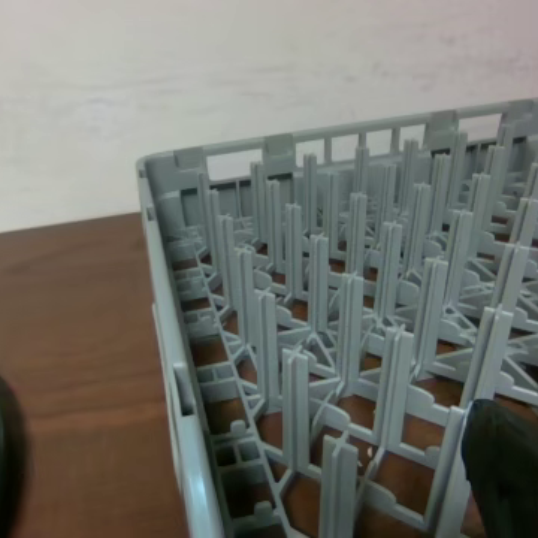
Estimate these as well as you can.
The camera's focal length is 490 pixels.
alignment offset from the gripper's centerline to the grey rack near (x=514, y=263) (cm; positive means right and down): 18.1, 4.9
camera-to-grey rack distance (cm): 29.4
